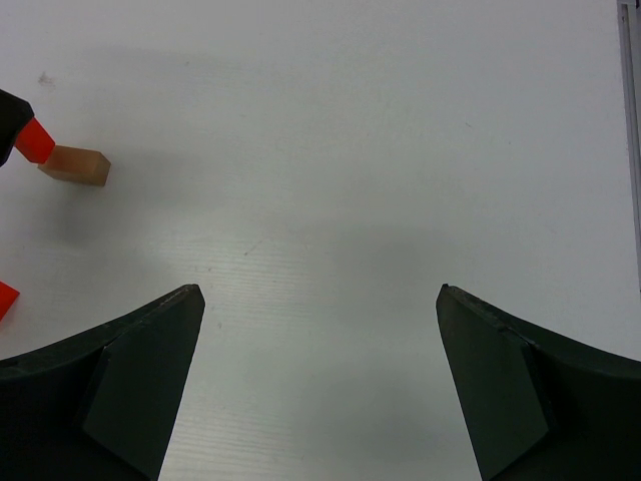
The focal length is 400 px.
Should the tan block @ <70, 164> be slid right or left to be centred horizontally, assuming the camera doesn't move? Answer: right
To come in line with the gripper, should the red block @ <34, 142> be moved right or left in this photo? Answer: right
